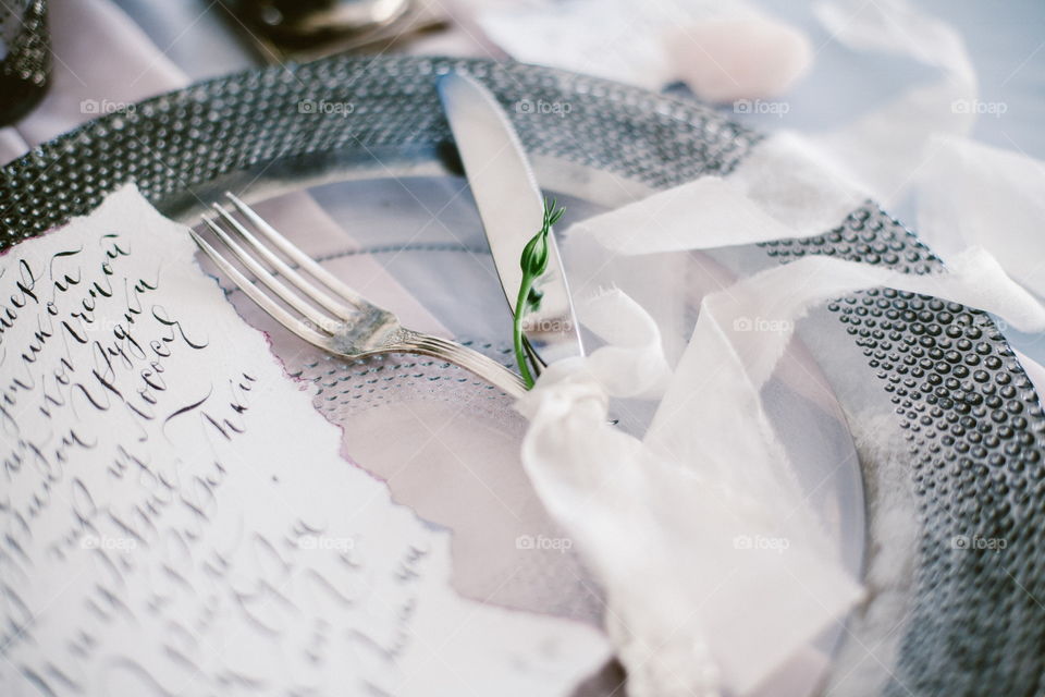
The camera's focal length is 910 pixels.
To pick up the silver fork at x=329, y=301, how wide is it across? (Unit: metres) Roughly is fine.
0.02 m
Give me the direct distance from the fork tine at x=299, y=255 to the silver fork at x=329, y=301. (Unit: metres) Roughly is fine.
0.02 m
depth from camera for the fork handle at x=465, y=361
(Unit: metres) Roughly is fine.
0.28 m
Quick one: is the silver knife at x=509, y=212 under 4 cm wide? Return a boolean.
True
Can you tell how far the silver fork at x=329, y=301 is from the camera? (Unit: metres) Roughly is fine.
0.29 m
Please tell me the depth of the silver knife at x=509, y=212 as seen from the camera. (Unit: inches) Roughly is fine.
12 in
